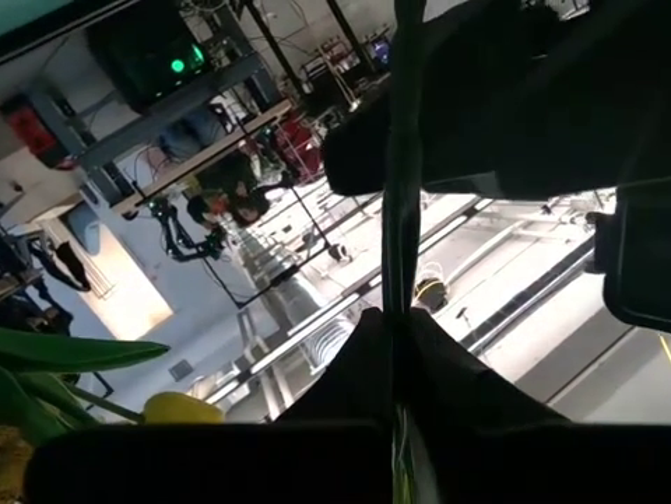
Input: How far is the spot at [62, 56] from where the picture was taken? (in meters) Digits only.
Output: 2.389
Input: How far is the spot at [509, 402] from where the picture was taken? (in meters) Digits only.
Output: 0.062
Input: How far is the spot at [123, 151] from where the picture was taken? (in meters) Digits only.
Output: 2.477
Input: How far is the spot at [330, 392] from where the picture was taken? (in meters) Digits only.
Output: 0.066
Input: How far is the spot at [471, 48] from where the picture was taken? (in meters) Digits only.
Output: 0.119
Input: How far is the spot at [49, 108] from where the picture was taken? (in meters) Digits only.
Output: 2.459
